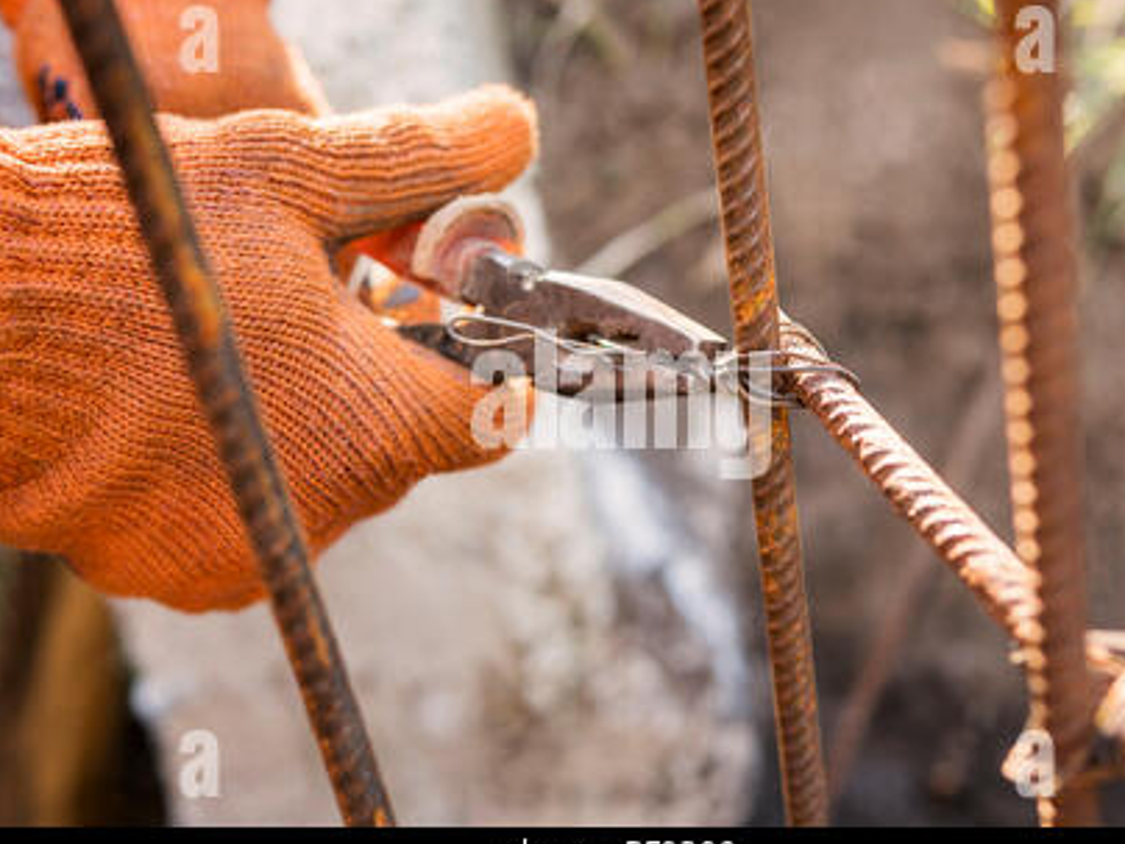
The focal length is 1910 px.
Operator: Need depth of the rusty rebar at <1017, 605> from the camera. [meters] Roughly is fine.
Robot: The camera is 0.46 meters from the rusty rebar at <1017, 605>.
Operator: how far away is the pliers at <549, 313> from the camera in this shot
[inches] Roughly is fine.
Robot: 22 inches or so.
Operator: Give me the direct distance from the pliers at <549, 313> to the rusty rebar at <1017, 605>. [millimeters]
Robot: The distance is about 175 millimeters.
